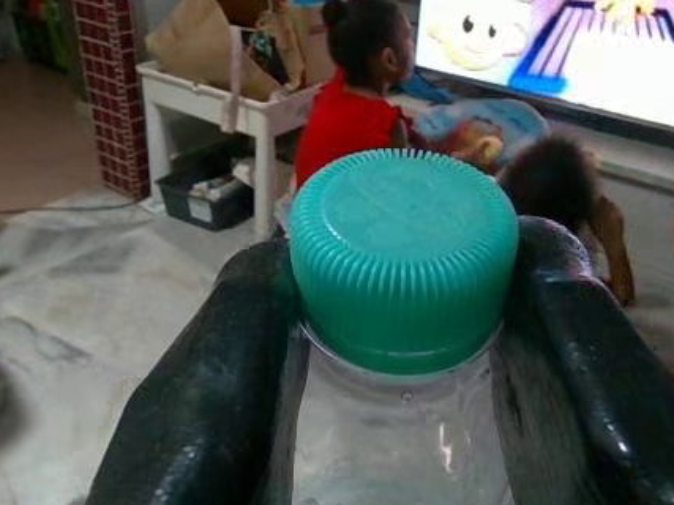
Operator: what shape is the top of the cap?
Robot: it's round, with ridges around the edge.
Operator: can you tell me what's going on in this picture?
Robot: a gripper with two dark fingers is holding a clear container by its green cap, while two kids sit near a tv showing a cartoon in the background.
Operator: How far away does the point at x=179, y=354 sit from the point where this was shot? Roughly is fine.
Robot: Approximately 7cm.
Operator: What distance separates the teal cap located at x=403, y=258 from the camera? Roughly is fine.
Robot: Approximately 7cm.
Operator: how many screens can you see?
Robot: there's just one screen.
